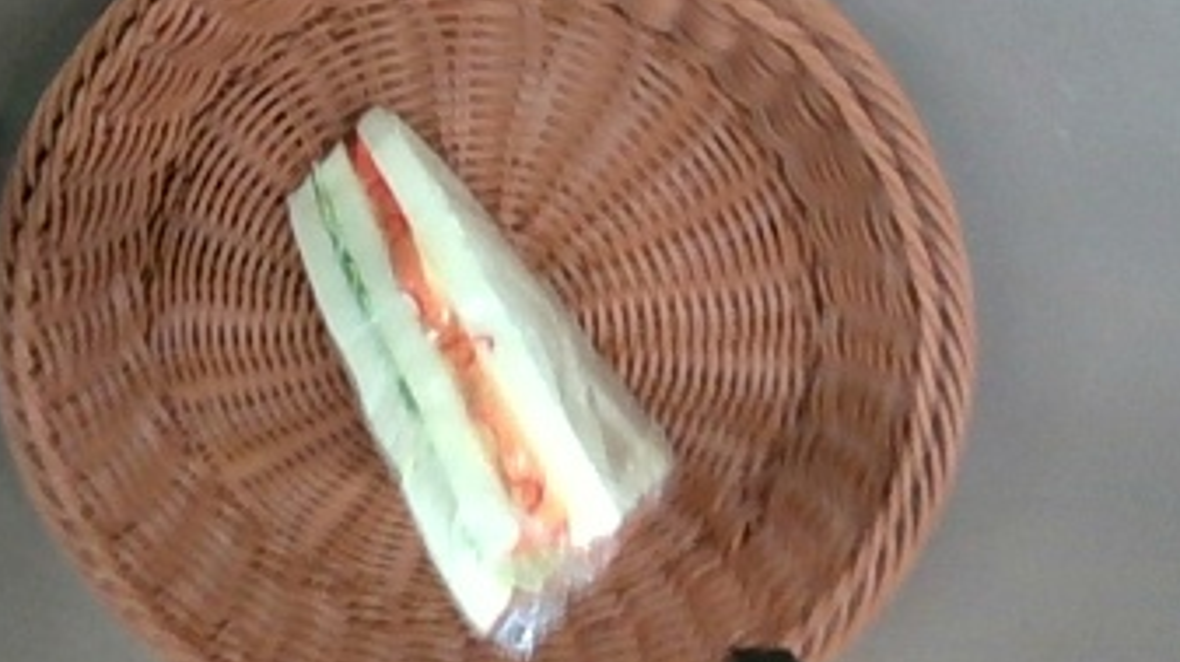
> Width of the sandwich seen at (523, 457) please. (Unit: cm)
Close to 6.6 centimetres.
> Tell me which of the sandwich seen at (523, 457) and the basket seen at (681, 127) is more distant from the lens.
Farther: the basket
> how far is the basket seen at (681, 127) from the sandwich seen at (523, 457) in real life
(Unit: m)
Estimated: 0.124 metres.
